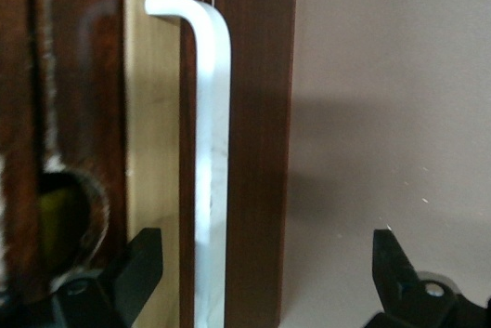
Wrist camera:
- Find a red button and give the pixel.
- No red button in view, so I can't say.
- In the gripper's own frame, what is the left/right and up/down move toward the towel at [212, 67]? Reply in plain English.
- I'd need a view that shows the towel, and this one doesn't.
